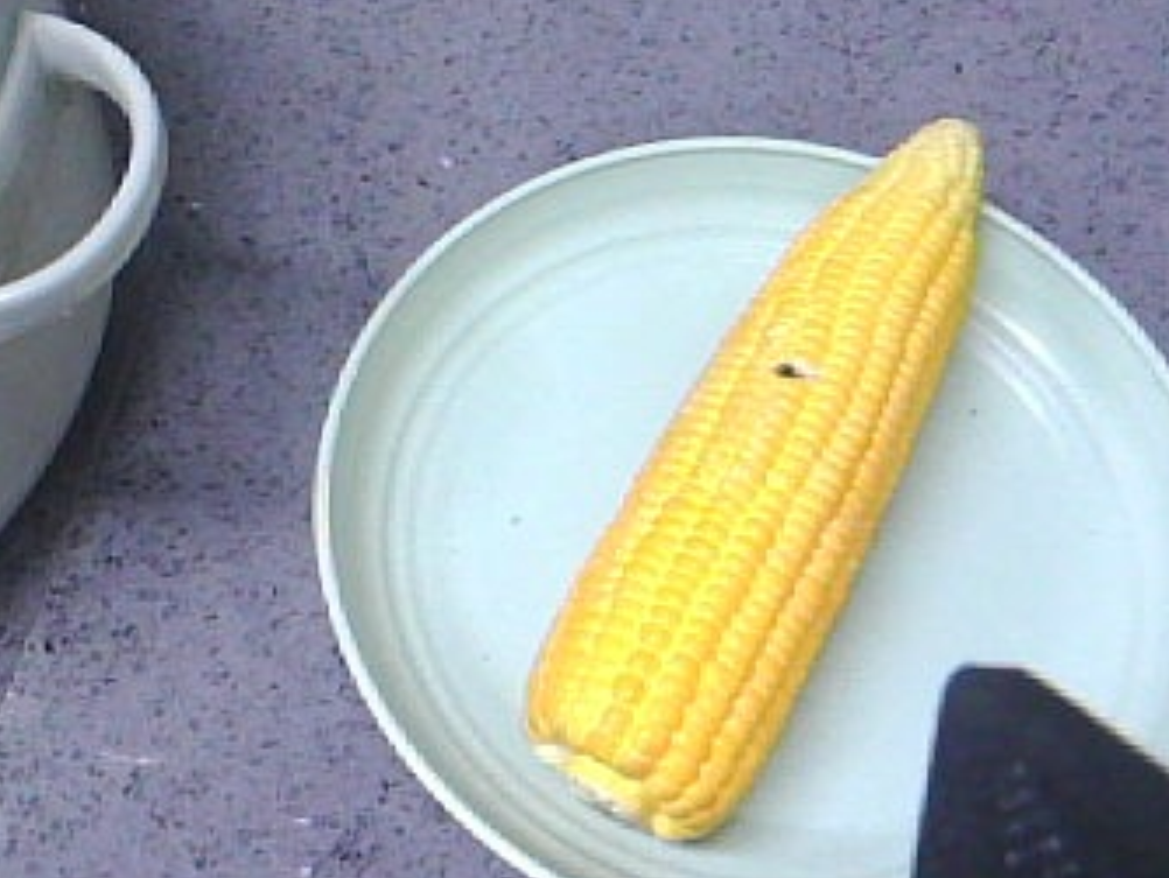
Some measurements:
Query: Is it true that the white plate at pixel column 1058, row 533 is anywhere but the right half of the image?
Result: no
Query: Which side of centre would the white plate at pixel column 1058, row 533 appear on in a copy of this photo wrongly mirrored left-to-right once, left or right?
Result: left
